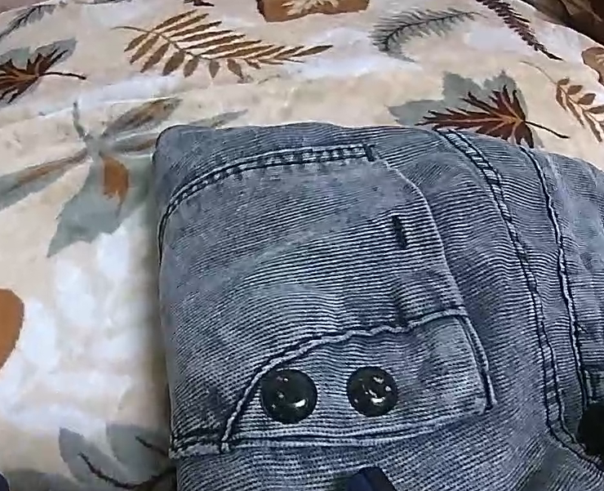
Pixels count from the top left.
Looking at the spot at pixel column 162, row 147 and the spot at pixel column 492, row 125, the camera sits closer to the spot at pixel column 162, row 147.
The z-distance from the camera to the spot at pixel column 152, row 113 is 31.5 cm.
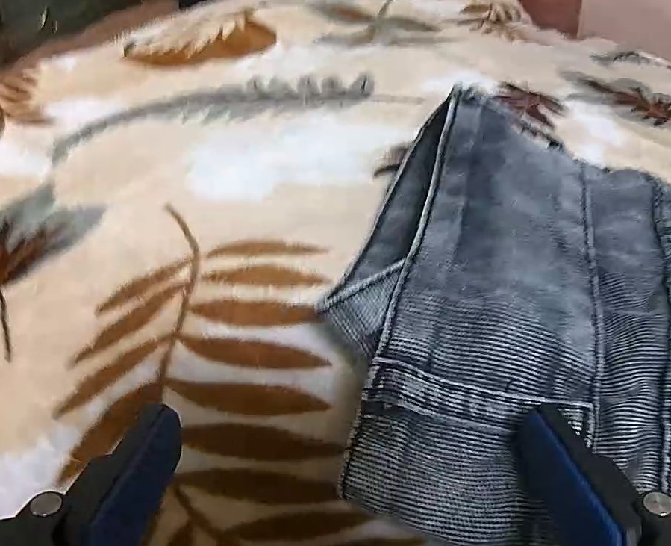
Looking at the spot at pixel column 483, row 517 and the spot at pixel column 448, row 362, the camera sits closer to the spot at pixel column 483, row 517.
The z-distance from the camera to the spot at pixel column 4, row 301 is 17.4 cm.
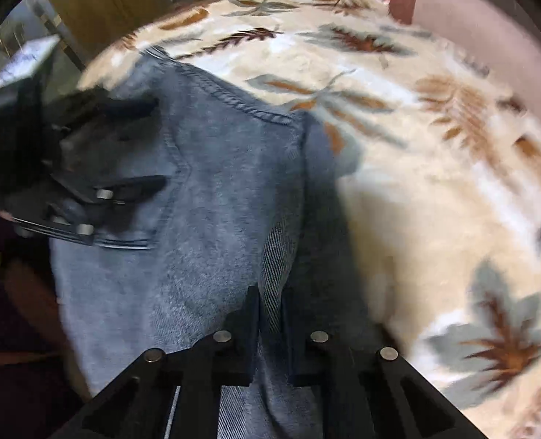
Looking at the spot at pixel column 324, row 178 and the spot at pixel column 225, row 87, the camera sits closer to the spot at pixel column 324, row 178.
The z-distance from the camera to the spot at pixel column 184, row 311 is 12.2 cm.
